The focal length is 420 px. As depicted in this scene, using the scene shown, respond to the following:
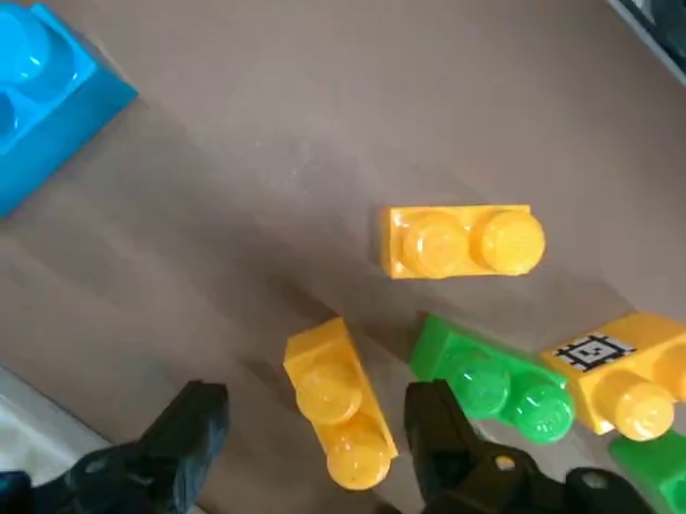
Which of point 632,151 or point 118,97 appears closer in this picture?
point 118,97

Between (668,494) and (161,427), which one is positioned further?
(668,494)

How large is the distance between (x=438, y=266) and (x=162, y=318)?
0.462ft

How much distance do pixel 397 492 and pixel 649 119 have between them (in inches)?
9.61

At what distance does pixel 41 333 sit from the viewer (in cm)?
20.6

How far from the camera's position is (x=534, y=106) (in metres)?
0.213

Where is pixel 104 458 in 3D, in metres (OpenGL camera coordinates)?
(-0.054, -0.044, -0.091)

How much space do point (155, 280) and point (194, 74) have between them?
0.337 ft

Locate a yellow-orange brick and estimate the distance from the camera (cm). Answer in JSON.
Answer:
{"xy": [337, 404], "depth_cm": 16.5}

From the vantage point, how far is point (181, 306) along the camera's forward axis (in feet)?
0.690

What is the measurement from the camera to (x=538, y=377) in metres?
0.183

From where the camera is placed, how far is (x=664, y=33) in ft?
0.699

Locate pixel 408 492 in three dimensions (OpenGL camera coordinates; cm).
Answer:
(3.5, -12.9, -23.0)

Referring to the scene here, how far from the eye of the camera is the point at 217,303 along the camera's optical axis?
0.211 meters

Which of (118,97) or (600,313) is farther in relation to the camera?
(600,313)

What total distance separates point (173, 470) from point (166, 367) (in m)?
0.131

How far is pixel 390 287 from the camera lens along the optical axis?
0.218m

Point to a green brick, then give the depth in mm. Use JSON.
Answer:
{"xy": [495, 381], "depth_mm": 169}

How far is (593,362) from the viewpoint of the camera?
201mm
